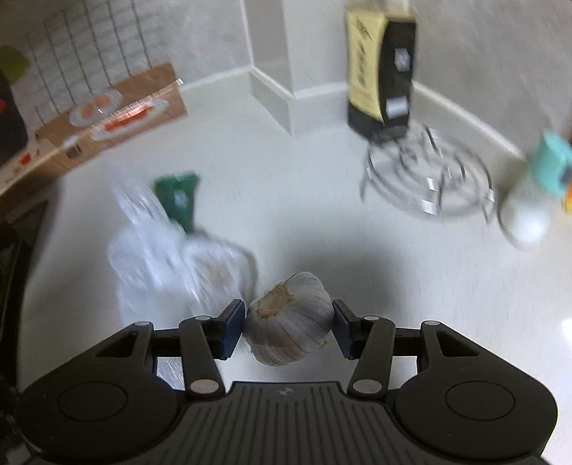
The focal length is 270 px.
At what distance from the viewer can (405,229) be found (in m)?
0.255

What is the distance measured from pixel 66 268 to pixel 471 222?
0.486 metres

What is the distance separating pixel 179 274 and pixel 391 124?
0.300 metres

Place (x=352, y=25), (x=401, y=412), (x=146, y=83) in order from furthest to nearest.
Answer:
(x=146, y=83) > (x=352, y=25) > (x=401, y=412)

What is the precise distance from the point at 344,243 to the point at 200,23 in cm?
44.7

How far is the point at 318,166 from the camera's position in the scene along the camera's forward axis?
0.329 metres

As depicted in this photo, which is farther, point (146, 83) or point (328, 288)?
point (146, 83)

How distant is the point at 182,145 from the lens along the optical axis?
0.403m

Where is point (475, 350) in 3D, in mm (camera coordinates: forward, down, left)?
(64, 35, -58)

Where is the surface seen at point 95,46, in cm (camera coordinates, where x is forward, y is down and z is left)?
(31.1, -32.5, 32.9)

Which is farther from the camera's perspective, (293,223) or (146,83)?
(146,83)

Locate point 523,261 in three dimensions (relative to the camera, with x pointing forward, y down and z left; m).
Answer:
(0.210, 0.028, -0.249)

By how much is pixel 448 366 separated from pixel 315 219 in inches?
8.77

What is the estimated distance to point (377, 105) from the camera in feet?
0.992

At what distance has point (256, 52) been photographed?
0.416m

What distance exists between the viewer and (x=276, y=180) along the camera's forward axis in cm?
32.0

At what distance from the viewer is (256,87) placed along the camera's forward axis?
0.461 m

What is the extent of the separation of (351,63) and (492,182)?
0.238 metres

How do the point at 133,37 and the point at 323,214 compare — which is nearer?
the point at 323,214

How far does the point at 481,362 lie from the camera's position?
0.056 meters

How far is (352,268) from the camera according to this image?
0.234m

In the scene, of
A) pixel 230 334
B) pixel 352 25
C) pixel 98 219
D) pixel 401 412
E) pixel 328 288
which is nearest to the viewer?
pixel 401 412

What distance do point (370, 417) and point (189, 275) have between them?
188 mm
